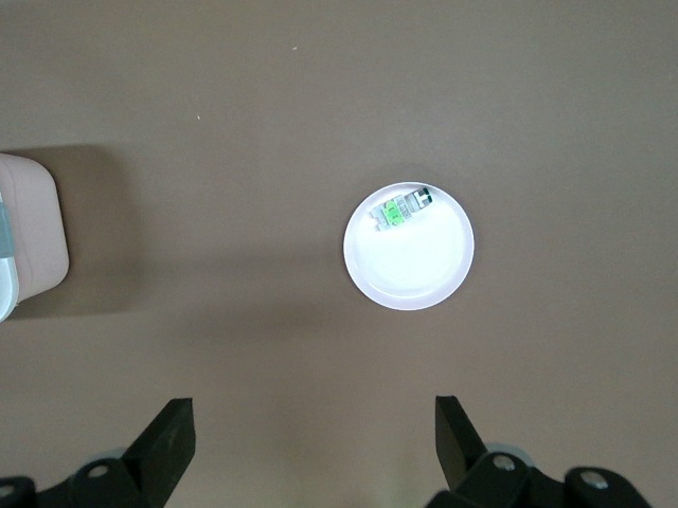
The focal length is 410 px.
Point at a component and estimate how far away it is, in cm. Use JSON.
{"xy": [400, 211], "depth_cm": 56.4}
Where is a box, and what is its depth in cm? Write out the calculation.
Position in the image: (32, 233)
Edges: (34, 161), (34, 295)
Apparent span = 295 - 161 = 134 px
True span ~ 19.2 cm
Depth = focal length * true span / apparent span = 410 * 19.2 / 134 = 58.7 cm
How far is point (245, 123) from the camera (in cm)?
58.5
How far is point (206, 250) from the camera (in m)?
0.618
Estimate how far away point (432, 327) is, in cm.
62.0
